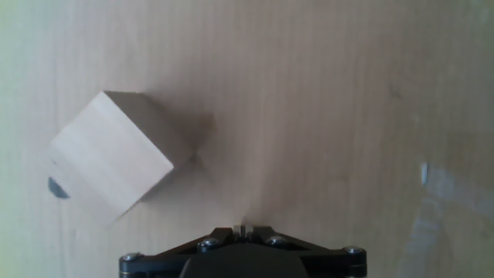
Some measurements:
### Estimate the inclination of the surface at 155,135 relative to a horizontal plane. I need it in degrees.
about 89 degrees

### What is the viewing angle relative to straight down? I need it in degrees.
about 7 degrees

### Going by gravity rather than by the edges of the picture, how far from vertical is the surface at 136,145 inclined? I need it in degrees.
about 89 degrees

